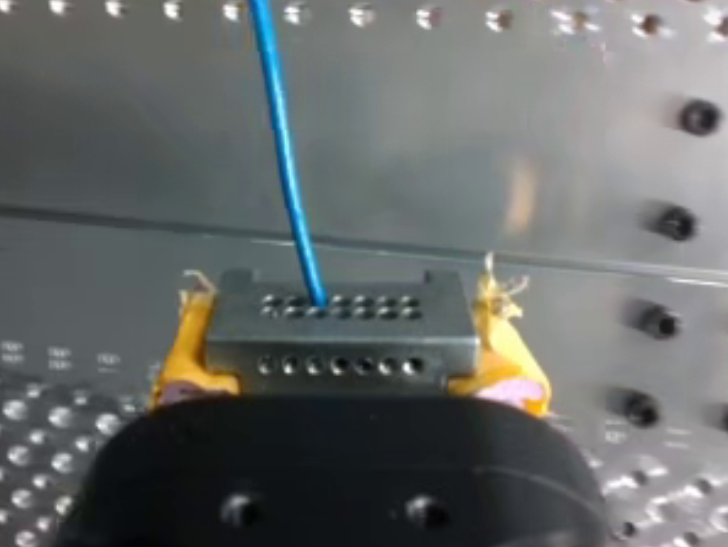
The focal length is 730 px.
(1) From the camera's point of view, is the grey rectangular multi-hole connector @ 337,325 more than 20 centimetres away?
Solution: no
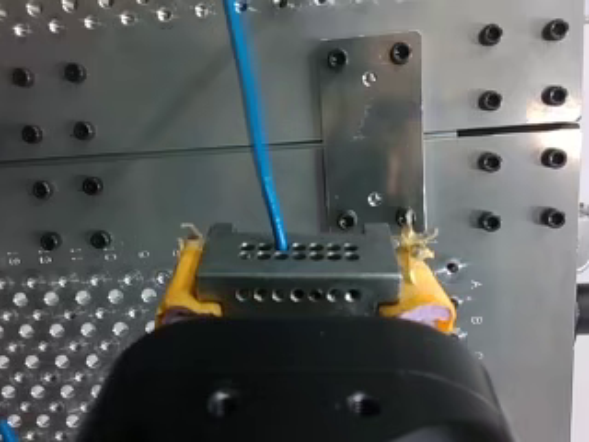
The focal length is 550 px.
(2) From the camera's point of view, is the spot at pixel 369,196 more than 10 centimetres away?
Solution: yes
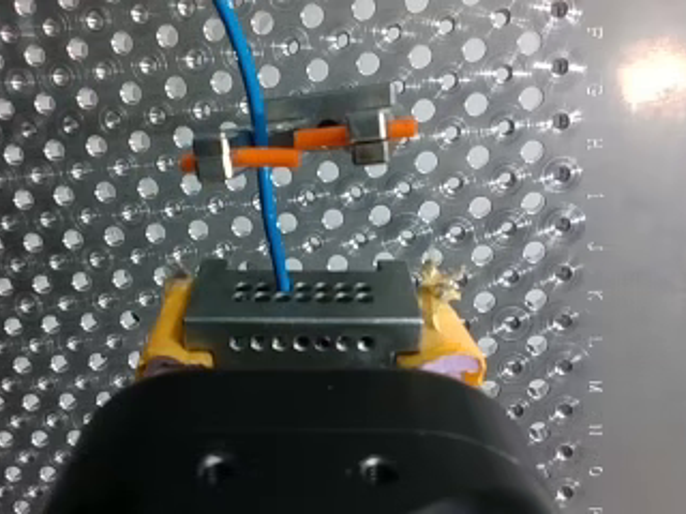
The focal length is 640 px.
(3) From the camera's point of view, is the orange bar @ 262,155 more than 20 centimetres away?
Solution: no
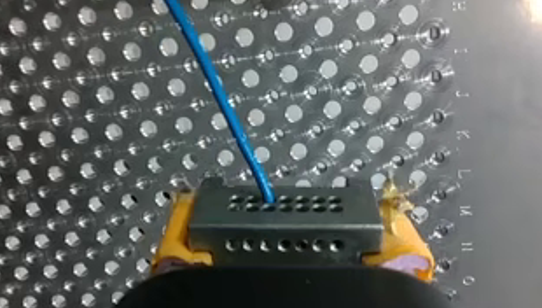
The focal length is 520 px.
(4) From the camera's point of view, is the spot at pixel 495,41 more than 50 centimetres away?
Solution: no
